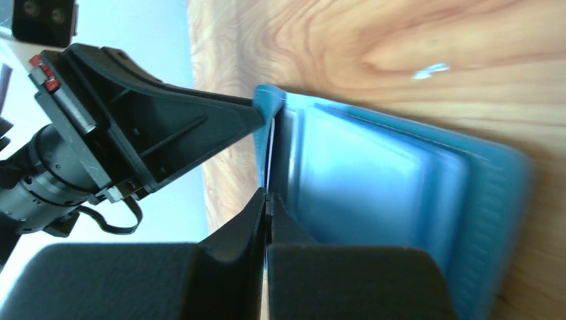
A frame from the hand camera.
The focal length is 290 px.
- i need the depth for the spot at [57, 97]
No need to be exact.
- That's 17 centimeters.
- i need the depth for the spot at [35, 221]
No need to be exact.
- That's 21 centimeters.
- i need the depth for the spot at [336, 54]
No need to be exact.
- That's 11 centimeters.
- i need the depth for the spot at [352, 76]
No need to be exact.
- That's 10 centimeters.
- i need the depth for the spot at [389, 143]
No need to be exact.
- That's 9 centimeters.
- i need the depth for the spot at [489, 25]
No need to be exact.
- That's 6 centimeters.
